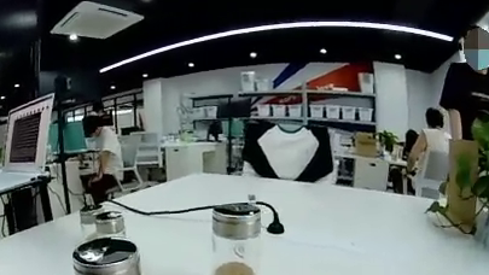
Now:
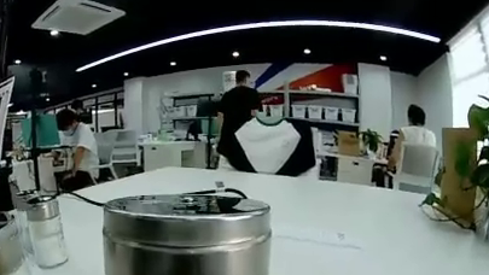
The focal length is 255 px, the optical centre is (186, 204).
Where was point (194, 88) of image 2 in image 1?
[214, 89]
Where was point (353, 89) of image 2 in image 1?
[369, 88]
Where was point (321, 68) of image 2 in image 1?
[338, 67]
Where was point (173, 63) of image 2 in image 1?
[191, 64]
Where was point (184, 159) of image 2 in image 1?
[205, 160]
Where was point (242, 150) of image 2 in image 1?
[264, 156]
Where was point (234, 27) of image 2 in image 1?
[251, 29]
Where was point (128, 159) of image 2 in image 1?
[150, 161]
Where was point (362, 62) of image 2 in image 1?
[378, 60]
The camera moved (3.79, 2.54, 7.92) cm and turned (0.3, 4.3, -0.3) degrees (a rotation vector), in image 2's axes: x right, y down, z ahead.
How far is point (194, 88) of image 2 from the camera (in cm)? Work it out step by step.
Match in image 1: (214, 89)
Lens distortion: too large to triangulate
Estimated depth ≈ 546.9 cm
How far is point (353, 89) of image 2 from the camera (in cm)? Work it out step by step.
Match in image 1: (369, 88)
Lens distortion: too large to triangulate
Estimated depth ≈ 358.4 cm
